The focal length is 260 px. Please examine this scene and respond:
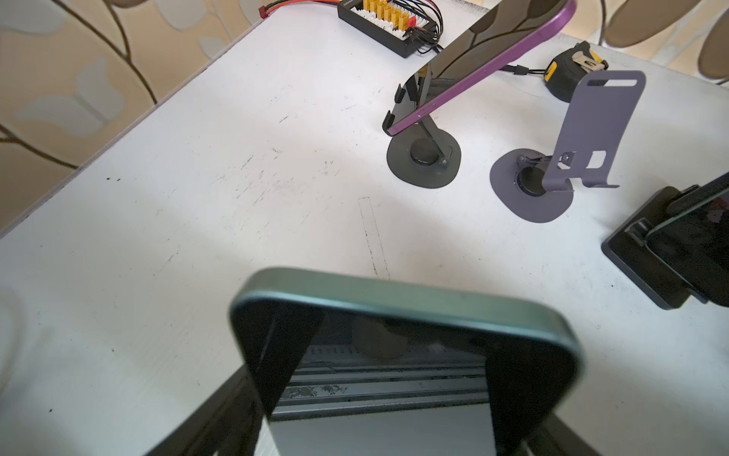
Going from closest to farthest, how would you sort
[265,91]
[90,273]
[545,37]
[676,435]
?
1. [545,37]
2. [676,435]
3. [90,273]
4. [265,91]

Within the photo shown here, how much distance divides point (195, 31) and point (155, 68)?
0.263 feet

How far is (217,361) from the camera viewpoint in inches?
8.18

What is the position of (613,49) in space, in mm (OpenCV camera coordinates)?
(374, -250, 398)

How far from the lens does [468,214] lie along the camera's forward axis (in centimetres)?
26.3

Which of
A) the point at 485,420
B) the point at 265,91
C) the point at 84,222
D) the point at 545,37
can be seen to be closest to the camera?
the point at 485,420

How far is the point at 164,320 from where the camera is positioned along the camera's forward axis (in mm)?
220

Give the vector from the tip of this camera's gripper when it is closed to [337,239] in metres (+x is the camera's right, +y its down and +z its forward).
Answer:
(-0.034, -0.033, 0.157)

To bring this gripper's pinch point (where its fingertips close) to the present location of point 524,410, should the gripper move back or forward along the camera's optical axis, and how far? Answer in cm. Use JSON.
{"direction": "back", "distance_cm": 3.6}

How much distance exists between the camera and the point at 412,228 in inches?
10.08

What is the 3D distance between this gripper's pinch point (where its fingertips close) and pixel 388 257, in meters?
0.15

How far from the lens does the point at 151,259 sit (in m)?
0.24

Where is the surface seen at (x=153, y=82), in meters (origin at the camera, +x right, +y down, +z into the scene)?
(-0.316, -0.185, 0.365)

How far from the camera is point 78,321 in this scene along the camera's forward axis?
0.22 meters

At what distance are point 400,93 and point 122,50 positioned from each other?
0.36 metres

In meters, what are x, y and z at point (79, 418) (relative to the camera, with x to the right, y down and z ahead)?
(-0.221, 0.139, 0.192)

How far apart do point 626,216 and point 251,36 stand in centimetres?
52.2

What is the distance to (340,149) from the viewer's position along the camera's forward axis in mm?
296

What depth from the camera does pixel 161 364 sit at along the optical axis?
20.6 cm

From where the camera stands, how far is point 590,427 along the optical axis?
192mm

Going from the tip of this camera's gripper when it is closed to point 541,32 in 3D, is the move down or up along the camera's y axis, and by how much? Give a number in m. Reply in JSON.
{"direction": "up", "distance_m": 0.145}

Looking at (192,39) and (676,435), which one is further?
(192,39)

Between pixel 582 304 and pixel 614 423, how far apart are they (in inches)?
3.22

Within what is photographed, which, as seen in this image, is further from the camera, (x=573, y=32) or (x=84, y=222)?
(x=573, y=32)

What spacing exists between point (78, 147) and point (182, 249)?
0.781 ft

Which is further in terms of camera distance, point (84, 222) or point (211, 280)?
point (84, 222)

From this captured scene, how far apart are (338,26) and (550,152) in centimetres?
34.2
